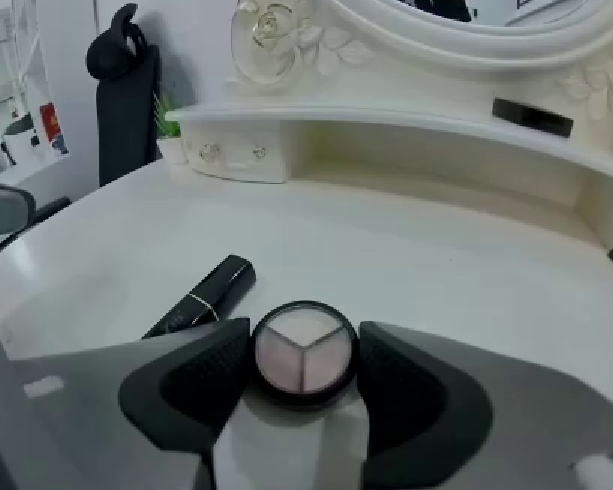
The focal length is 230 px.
Can you tell how far the white dressing table at (463, 255) is from the camera? A rough figure will do. Answer in a sentence.

From the look of it, the white dressing table at (463, 255) is 156 mm from the camera.

Give me the depth of the spot at (502, 337). A rough figure will do. Answer in a sentence.

In camera coordinates, the spot at (502, 337) has a depth of 105 mm.

Compute the depth of the spot at (456, 71) in camera coordinates. A rough figure will do. Answer in a sentence.

Along the camera's viewing axis, the spot at (456, 71) is 180 mm out.

quick q: the spot at (159, 216) under 500 mm from the cam?

Yes.

Tell me the distance from the viewpoint to the spot at (393, 264). A rough figure will do. Tell me briefly.

The spot at (393, 264) sits 156 mm from the camera.

From the viewpoint of this shot, is the spot at (285, 144) under 120 mm away?

No.

